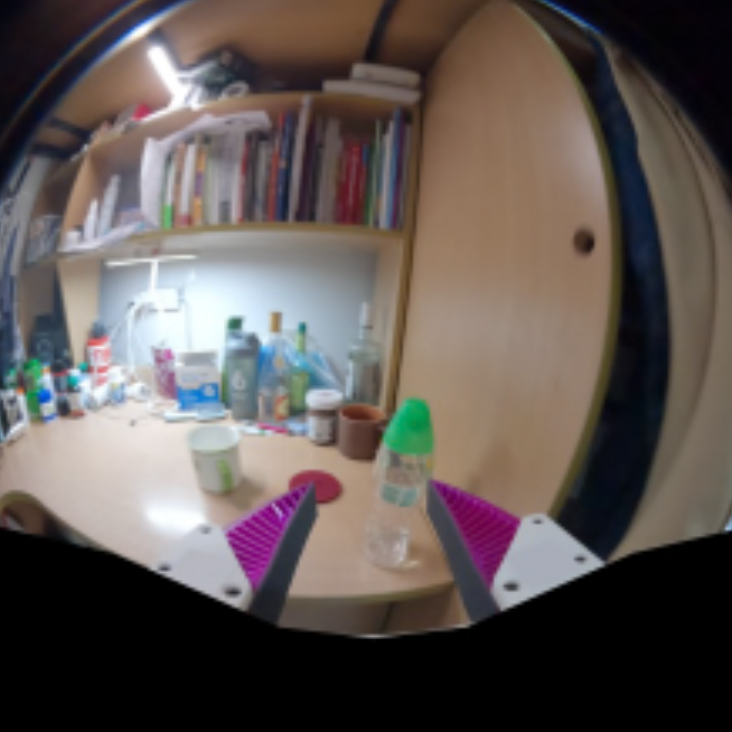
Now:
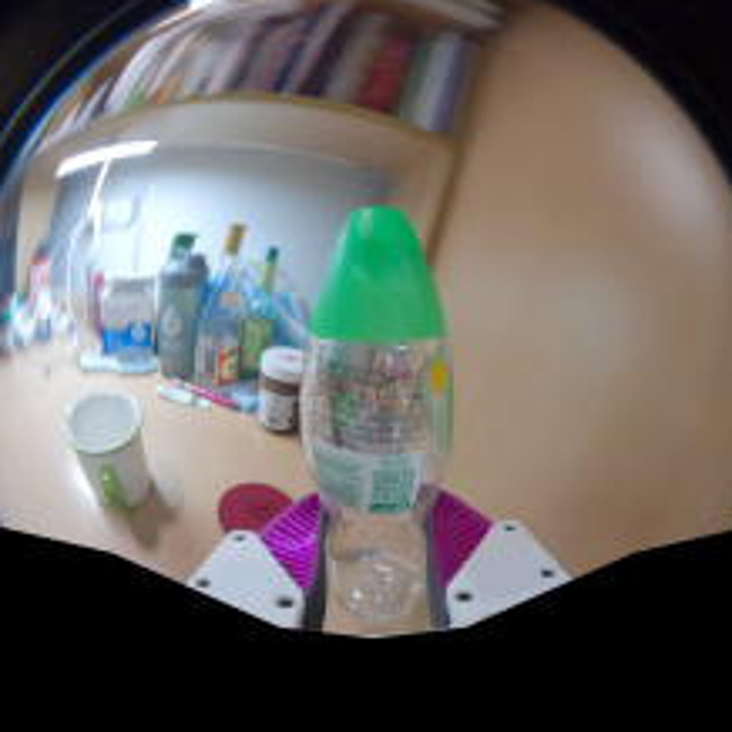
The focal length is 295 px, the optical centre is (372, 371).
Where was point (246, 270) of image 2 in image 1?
[286, 340]
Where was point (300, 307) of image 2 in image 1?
[327, 361]
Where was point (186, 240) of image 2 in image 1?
[236, 322]
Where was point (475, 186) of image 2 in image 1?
[419, 265]
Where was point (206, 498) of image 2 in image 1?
[280, 482]
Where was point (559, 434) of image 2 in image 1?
[459, 403]
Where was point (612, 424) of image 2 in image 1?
[476, 390]
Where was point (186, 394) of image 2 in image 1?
[254, 429]
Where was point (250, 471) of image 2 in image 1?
[307, 466]
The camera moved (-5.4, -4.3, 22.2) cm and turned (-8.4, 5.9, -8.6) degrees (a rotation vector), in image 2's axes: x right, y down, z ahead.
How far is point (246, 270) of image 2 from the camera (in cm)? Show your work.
In image 1: (286, 340)
Lens distortion: too large to triangulate
Depth ~ 42.7 cm
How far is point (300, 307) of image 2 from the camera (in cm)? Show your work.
In image 1: (327, 361)
Lens distortion: small
With the camera's turn undone = (327, 361) rotated by (8.4, -5.9, 8.6) degrees = (300, 307)
Parallax in x = 300 - 300 = 0 px, too small to triangulate
Depth ~ 49.3 cm
